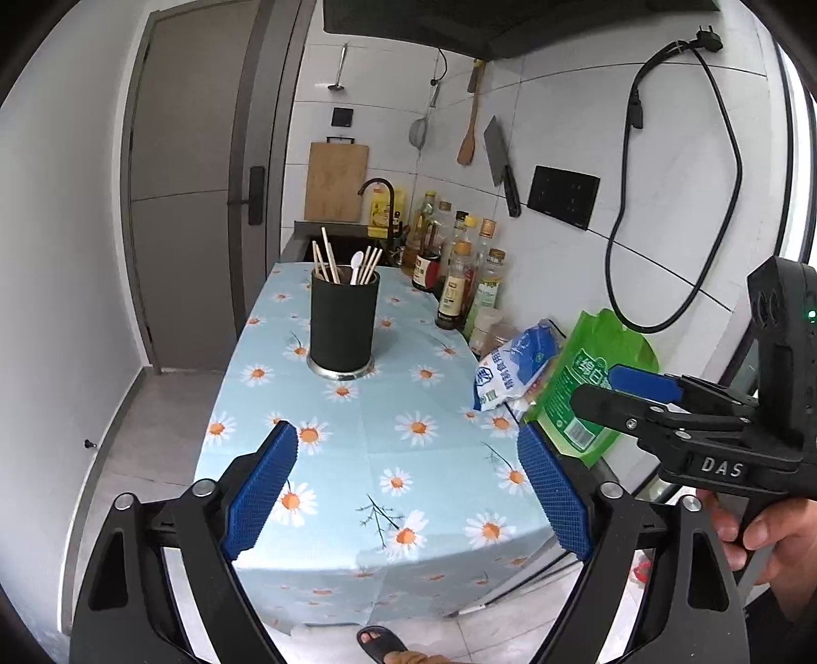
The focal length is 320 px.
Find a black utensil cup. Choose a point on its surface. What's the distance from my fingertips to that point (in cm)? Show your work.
Where the fingertips would meet: pixel (409, 423), depth: about 13.1 cm
Black utensil cup: pixel (341, 328), depth: about 47.3 cm
Forward = object depth - fingertip depth = 47.3 - 13.1 = 34.2 cm
Right of the fingertips: about -10.4 cm
Down from the fingertips: about -5.4 cm
Distance = sqrt(forward^2 + right^2 + down^2) = sqrt(34.2^2 + (-10.4)^2 + (-5.4)^2) = 36.2 cm
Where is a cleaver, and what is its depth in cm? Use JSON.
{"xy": [495, 144], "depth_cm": 63.4}
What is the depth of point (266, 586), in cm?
26.0
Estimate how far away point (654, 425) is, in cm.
10.7
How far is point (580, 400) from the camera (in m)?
0.145
